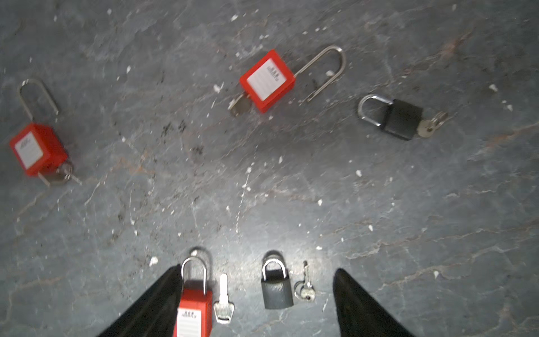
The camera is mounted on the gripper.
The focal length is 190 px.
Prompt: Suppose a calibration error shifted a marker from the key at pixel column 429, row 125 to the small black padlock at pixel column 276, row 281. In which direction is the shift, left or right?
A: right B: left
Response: B: left

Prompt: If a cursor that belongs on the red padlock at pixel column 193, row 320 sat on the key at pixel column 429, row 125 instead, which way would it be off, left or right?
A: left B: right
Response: B: right

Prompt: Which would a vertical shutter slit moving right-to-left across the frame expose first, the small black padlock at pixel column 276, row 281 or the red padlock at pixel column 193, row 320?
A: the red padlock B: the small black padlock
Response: B: the small black padlock

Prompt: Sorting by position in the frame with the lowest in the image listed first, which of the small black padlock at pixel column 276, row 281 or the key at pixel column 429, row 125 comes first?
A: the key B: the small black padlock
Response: B: the small black padlock

